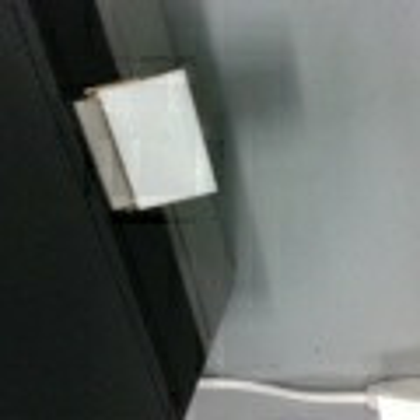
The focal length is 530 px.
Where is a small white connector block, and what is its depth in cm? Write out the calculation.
Location: (145, 138)
Edge pixels: (129, 82), (162, 204)
Span in the image = sqrt((162 - 129)^2 + (204 - 82)^2) = 126 px
Real span: about 4.4 cm
Distance from the camera = focal length * real span / span in the image = 530 * 4.4 / 126 = 18.5 cm
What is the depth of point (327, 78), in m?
0.271
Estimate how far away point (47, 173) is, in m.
0.196
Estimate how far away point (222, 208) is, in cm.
31.8
